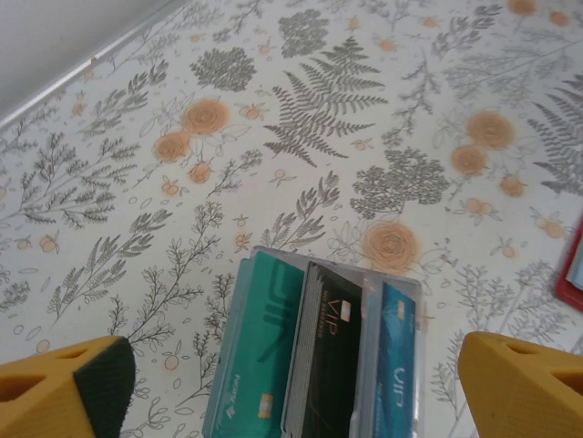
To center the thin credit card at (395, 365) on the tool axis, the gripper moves 5.9 cm right and 9.1 cm down.
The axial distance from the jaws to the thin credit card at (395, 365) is 7.9 cm.
